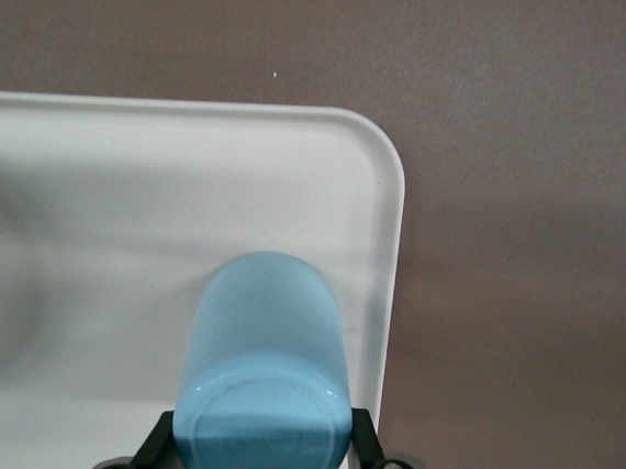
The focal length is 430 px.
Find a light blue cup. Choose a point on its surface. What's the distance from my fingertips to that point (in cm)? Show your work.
Where the fingertips would meet: at (266, 429), depth ≈ 16.4 cm
Light blue cup: at (261, 422), depth ≈ 13.2 cm
Ahead = object depth - fingertip depth = 13.2 - 16.4 = -3.2 cm
Right of the fingertips ≈ 0.1 cm
Down from the fingertips ≈ -1.4 cm
Total distance = √(ahead² + right² + down²) = √((-3.2)² + 0.1² + (-1.4)²) = 3.5 cm
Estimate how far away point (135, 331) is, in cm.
20.5
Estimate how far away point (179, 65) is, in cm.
17.5
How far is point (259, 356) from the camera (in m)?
0.13
